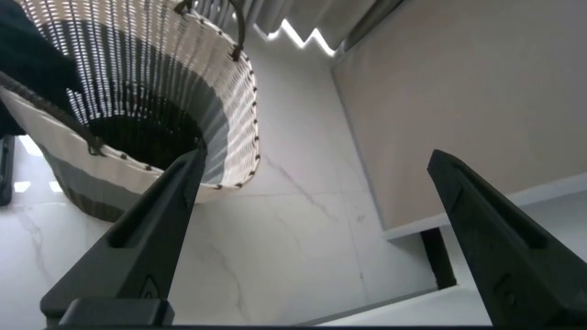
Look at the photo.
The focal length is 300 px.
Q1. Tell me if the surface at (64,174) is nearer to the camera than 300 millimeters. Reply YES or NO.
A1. NO

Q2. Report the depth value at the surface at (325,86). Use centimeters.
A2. 132.3

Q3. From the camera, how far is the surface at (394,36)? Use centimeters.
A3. 114.4

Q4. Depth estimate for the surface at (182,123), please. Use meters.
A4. 0.808

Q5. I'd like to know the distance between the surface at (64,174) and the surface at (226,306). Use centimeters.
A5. 51.2

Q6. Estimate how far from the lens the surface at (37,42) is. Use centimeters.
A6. 40.3

